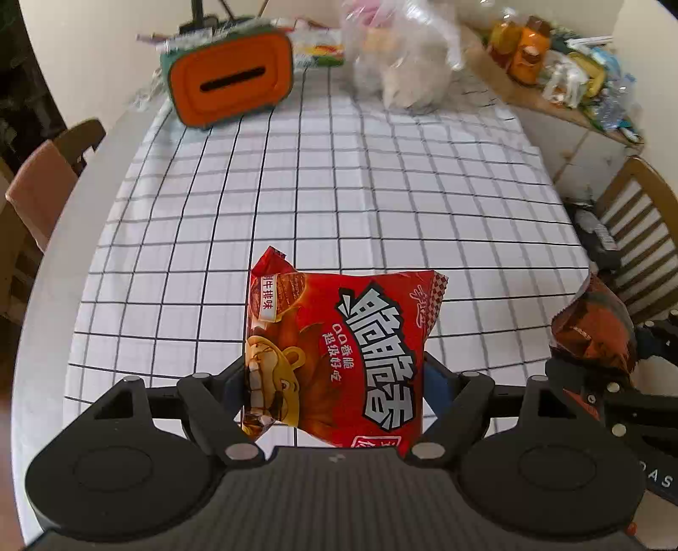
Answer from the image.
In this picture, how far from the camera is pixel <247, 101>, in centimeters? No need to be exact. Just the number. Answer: 41
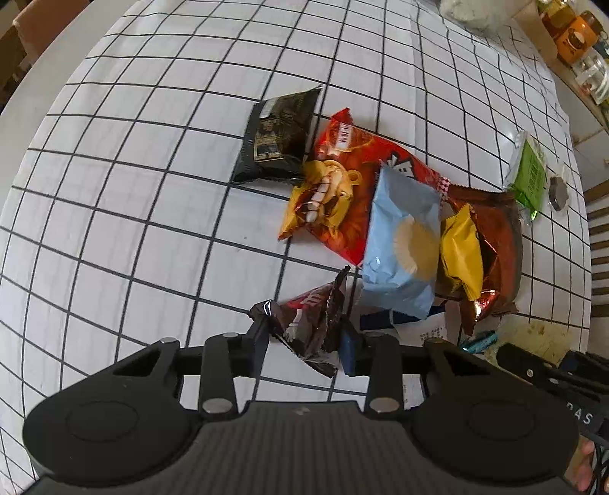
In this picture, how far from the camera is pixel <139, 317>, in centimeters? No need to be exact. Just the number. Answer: 16
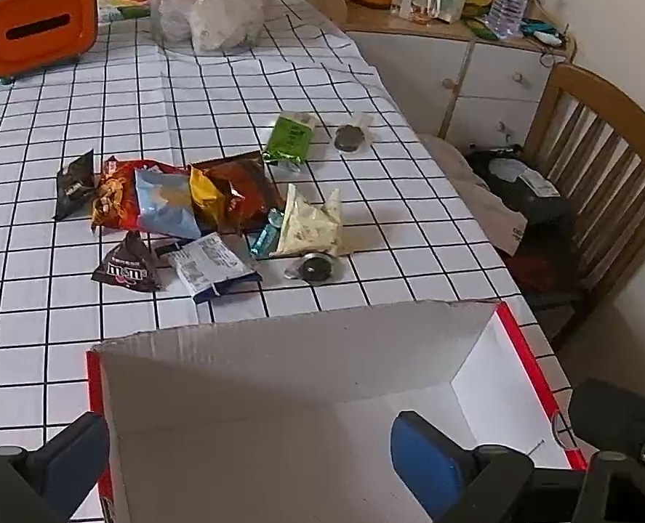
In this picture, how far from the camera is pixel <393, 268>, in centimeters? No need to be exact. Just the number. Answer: 54
